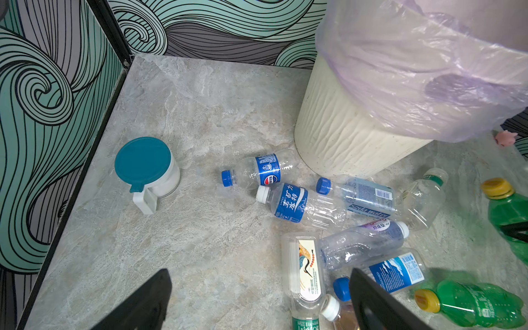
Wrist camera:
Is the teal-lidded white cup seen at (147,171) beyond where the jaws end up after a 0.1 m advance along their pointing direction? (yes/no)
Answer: yes
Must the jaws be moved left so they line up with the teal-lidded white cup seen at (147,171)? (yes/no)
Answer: yes
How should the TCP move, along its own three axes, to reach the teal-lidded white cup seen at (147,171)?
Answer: left: 0.181 m, down: 0.050 m and forward: 0.210 m
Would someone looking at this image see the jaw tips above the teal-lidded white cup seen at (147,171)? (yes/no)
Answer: no
